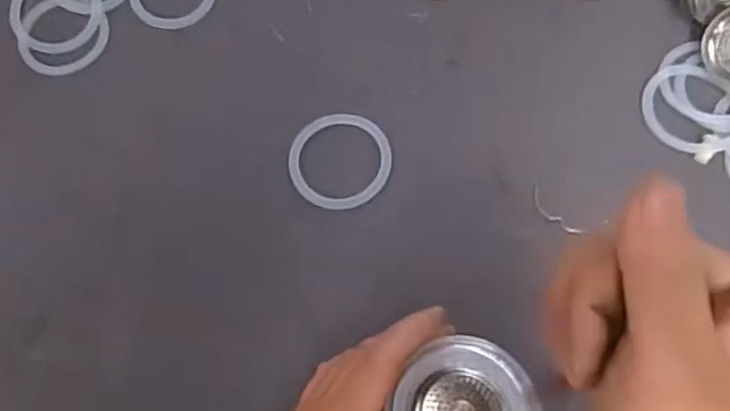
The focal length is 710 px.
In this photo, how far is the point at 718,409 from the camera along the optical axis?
18.3 centimetres

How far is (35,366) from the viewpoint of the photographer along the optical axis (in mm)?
363

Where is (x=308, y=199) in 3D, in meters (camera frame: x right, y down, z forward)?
(-0.032, -0.003, 0.394)

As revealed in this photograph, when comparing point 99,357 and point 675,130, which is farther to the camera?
point 675,130

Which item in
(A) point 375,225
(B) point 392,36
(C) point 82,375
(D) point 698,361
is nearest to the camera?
(D) point 698,361

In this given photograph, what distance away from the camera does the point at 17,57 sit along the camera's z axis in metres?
0.432

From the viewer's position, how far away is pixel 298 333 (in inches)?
14.98

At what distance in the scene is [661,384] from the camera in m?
0.183

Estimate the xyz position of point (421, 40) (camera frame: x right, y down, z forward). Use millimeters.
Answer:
(34, -103, 442)

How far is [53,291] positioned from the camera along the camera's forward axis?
376 millimetres

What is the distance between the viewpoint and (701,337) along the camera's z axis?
0.182m

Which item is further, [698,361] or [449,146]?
[449,146]

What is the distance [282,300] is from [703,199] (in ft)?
0.810

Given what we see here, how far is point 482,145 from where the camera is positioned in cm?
42.4

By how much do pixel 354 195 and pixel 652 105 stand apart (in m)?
0.184

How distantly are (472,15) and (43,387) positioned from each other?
327 millimetres

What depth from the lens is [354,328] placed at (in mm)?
388

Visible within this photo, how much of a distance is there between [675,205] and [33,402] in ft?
1.032

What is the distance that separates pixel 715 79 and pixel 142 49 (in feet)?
1.145

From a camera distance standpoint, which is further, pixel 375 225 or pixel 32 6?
pixel 32 6

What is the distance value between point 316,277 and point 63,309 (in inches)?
5.36

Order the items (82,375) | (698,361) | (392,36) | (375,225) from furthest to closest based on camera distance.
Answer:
(392,36), (375,225), (82,375), (698,361)

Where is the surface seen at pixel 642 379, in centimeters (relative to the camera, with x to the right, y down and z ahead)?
(6.9, 4.3, 18.6)
